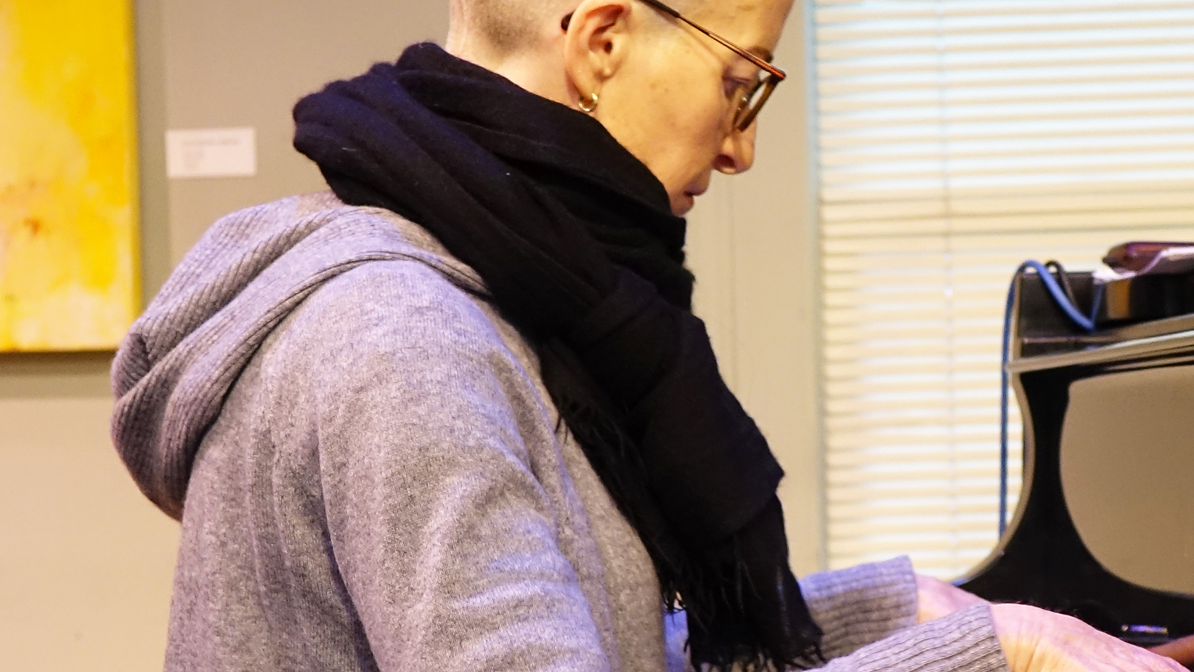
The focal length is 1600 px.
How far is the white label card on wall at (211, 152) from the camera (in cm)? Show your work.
Endpoints: (165, 154), (256, 151)
Real span ~ 15.0 cm
Span in pixels = sqrt((256 - 165)**2 + (154 - 151)**2) = 91 px
Depth = focal length * real span / span in pixels = 1600 * 15.0 / 91 = 263.7 cm
